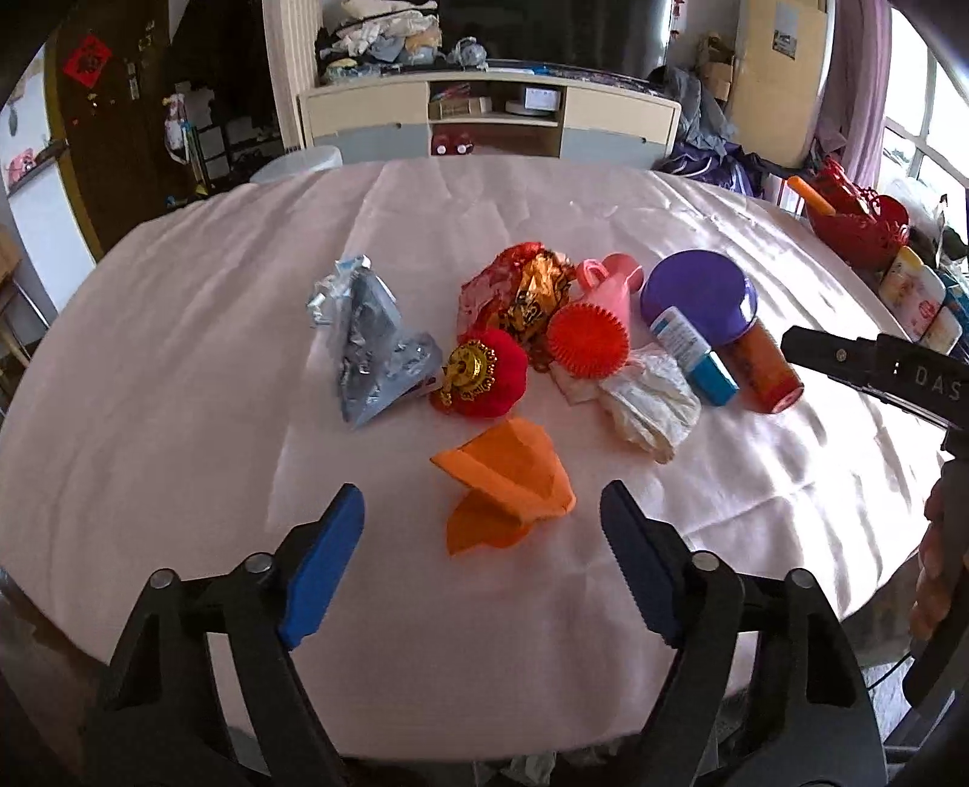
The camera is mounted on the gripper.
Q1. To stack the silver foil wrapper on top of the crumpled white tissue, which way across the picture must the silver foil wrapper be moved, right or left?
A) left B) right
A1. B

Q2. Which side of the photo is the crumpled white tissue on, left or right?
A) left B) right
A2. B

